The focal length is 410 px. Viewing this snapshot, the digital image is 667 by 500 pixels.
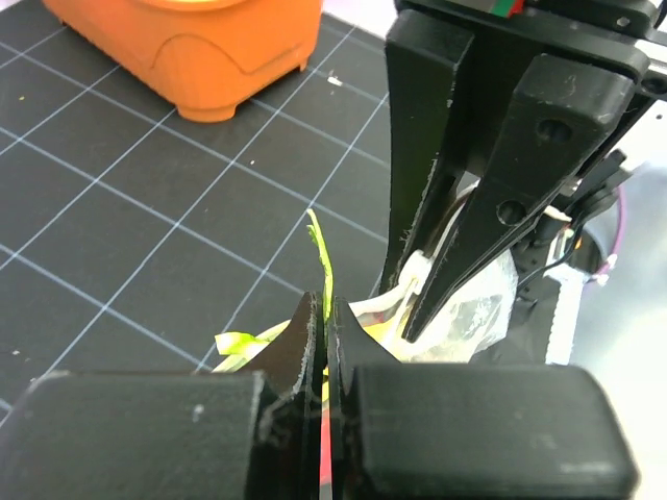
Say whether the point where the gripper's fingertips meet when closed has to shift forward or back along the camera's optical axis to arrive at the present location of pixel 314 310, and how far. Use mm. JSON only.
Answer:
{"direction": "back", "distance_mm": 25}

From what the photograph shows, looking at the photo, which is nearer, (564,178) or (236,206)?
(564,178)

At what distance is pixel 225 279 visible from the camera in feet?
1.348

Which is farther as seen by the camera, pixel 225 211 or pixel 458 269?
pixel 225 211

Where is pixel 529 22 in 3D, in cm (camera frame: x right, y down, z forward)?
(4.4, -5.2, 9.2)

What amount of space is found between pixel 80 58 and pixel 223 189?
0.933 ft

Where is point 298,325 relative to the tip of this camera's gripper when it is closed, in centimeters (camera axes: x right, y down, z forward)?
(-0.6, 0.2, -3.8)

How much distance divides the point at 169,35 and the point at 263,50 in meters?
0.107

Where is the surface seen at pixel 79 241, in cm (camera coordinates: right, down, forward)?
(-25.6, -1.1, 40.8)

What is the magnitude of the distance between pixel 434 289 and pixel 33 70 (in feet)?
1.968

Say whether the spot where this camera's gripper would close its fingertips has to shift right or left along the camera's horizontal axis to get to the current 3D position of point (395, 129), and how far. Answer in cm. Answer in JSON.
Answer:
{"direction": "right", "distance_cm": 2.2}

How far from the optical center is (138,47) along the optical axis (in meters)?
0.435

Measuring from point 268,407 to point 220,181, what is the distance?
17.89 inches

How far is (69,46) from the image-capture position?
538mm

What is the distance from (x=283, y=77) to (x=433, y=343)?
0.497m

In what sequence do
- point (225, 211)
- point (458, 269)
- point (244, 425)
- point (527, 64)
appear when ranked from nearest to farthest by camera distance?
1. point (244, 425)
2. point (527, 64)
3. point (458, 269)
4. point (225, 211)

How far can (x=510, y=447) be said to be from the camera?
0.100ft

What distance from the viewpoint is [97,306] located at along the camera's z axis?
1.243 feet

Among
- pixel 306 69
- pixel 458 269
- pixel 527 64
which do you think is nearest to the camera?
pixel 527 64

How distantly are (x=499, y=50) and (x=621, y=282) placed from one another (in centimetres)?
49.0

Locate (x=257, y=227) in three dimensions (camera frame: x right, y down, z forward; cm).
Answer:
(-8.3, -2.7, 44.6)

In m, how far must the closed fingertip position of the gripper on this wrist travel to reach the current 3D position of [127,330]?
0.296

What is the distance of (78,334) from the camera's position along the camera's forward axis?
36.4cm

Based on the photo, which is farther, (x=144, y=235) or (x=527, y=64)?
(x=144, y=235)

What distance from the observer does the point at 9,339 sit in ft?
1.163

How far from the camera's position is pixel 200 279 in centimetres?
40.7

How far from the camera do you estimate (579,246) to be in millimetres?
496
